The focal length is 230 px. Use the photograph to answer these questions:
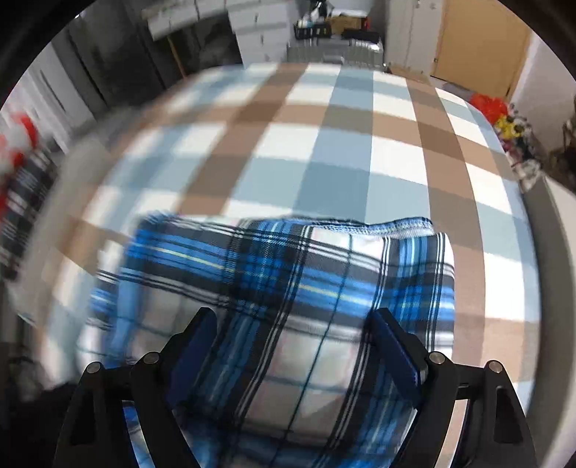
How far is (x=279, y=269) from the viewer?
115 millimetres

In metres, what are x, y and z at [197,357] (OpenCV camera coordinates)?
(-0.040, 0.053, 0.082)

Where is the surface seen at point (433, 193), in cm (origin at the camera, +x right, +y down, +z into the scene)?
(14.8, -4.4, 19.5)

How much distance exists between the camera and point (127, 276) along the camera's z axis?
12.1 cm

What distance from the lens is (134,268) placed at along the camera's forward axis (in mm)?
122

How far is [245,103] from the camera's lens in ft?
1.023

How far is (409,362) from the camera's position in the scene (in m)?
0.065

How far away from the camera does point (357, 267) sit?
11.7 cm

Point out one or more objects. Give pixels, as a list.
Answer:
- dark cabinet [208, 39]

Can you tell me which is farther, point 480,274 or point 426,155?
point 426,155

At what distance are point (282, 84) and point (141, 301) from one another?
1.253 feet

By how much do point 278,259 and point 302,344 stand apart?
1.78 inches

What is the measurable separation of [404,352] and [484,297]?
145mm

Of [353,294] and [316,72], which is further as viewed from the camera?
[316,72]

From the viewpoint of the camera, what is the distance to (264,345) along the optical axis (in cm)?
10.5

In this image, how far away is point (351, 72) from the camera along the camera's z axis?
1.135ft

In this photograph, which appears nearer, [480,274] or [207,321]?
[207,321]
